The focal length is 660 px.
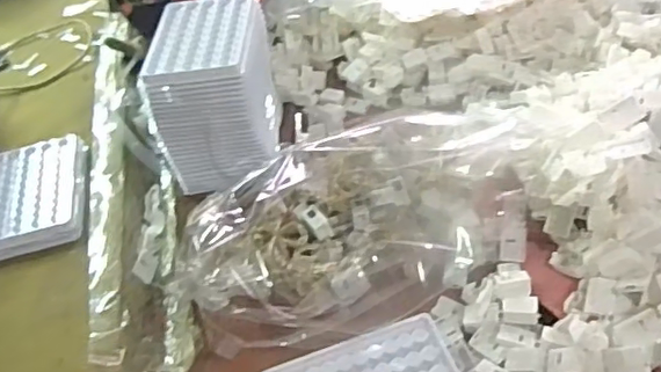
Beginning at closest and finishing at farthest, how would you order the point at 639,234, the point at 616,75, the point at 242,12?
the point at 639,234, the point at 616,75, the point at 242,12

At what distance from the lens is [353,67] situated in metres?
0.727

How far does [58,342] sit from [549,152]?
1.293 ft

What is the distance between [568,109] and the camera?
0.528m

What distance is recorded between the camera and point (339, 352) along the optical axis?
469mm

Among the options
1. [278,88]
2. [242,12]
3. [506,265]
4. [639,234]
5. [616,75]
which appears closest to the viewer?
[639,234]

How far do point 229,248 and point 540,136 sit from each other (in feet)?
0.890

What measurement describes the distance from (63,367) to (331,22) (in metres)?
0.463

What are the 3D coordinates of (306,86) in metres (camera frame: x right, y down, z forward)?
(-0.025, -0.107, 0.722)

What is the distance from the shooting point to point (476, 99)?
0.683m

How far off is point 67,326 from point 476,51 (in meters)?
0.471

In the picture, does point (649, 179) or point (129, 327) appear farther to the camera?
point (129, 327)

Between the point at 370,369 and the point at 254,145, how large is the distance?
248mm

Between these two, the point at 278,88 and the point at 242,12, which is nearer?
the point at 242,12

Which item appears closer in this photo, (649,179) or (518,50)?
(649,179)

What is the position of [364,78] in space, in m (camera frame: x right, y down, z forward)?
(0.037, -0.116, 0.717)

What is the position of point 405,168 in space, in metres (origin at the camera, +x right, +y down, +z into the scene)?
(0.063, -0.014, 0.557)

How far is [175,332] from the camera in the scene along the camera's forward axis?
52.6 centimetres

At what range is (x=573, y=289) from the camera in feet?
1.538

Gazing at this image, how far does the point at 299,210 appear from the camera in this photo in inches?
21.77

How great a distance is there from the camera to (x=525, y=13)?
2.365 ft

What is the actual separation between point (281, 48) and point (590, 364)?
0.494m

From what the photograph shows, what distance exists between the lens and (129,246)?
590 mm
